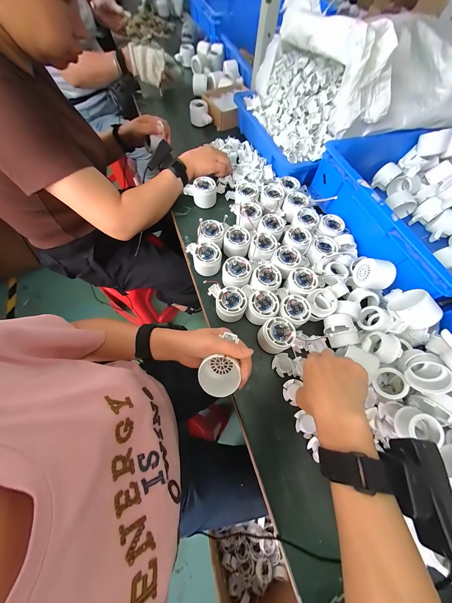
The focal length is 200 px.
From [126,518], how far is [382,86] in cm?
79.6

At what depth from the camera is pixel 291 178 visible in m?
0.520

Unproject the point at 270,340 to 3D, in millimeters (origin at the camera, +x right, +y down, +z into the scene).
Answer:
(76, 67, 343)

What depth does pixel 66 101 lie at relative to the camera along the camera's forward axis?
0.451 metres

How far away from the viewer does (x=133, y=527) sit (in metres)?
0.171

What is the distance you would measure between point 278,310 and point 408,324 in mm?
215

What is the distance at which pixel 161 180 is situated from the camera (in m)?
0.456

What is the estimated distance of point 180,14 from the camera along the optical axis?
1.124 meters

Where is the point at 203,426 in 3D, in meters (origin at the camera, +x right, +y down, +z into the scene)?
(-0.068, 0.383, 0.611)

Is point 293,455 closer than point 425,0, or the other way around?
point 293,455

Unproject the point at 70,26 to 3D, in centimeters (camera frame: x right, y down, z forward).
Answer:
(-26.5, -47.0, 34.1)

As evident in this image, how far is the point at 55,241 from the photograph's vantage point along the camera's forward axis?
53.1 centimetres

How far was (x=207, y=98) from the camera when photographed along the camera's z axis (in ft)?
2.209

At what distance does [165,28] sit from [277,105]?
1146mm

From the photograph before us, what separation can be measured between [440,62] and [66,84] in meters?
1.135

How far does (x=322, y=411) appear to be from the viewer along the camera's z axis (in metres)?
0.212

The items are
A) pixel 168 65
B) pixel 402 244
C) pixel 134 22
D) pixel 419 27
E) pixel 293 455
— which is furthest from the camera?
pixel 134 22

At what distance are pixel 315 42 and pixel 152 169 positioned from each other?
0.444 meters

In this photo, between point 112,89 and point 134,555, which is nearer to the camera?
point 134,555

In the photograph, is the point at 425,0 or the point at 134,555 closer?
the point at 134,555

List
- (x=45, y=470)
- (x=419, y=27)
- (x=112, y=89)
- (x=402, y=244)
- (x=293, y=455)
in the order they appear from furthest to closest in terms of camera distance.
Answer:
(x=112, y=89) → (x=419, y=27) → (x=402, y=244) → (x=293, y=455) → (x=45, y=470)

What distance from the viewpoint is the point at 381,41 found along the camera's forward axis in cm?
38.9

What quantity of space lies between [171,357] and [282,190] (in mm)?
469
